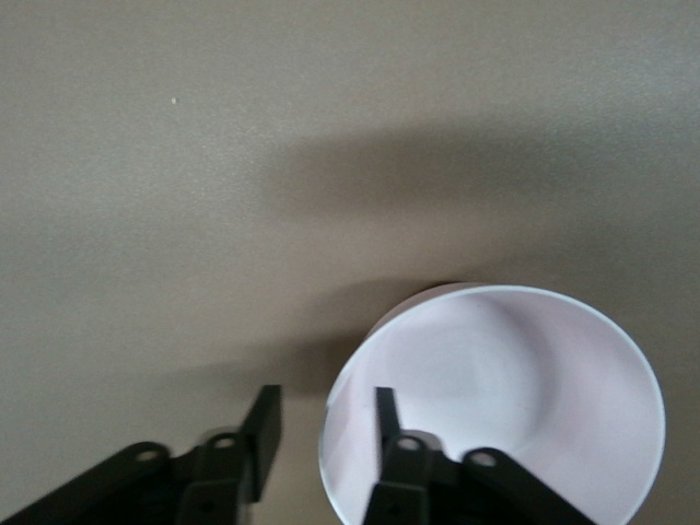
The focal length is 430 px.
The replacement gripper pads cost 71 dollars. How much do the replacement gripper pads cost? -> The replacement gripper pads cost 71 dollars.
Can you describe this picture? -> An empty, round white container sits on a plain greyish-beige surface, with the two black fingers of a gripper in front of it.
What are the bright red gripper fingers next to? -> The fingers are black, not red; they're by a round container.
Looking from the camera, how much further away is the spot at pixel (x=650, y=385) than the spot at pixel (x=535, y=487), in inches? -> Around 1.8 in deeper.
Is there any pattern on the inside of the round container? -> No, the inside looks plain and smooth.
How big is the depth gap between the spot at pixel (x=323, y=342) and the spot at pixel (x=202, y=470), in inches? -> Around 3.2 in deeper.
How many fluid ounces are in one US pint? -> 16 US fluid ounces
